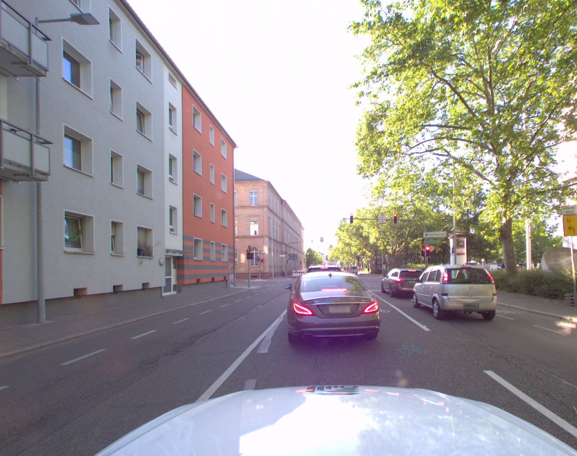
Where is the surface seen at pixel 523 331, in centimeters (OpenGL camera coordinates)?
(546, -234, -655)

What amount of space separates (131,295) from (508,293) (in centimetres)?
1750

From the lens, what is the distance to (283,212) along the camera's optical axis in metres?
58.4

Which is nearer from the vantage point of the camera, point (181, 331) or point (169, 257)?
point (181, 331)

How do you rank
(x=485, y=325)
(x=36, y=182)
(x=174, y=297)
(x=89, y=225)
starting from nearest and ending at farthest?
(x=485, y=325), (x=36, y=182), (x=89, y=225), (x=174, y=297)

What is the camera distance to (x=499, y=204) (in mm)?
14071

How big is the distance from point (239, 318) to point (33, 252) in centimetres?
606

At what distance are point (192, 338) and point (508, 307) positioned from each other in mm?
11188

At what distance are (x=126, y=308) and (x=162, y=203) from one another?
6.05m

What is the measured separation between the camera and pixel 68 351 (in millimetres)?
6895

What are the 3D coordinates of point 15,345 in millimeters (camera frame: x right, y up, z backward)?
(-5730, -2489, -7305)

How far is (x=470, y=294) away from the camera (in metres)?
8.18

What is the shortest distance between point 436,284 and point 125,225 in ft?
40.6

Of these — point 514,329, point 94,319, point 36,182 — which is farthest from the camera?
point 94,319

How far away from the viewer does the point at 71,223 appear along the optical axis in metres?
12.5

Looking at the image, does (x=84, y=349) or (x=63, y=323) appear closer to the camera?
(x=84, y=349)

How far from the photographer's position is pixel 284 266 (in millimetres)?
57112

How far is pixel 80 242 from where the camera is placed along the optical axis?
12348 millimetres

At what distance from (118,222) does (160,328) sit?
21.3 ft

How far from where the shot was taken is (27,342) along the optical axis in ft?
24.8

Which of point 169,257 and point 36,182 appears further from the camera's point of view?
point 169,257

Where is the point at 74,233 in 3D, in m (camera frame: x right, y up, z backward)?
(-7.50, -0.28, -12.45)

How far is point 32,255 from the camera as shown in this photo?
32.9 feet
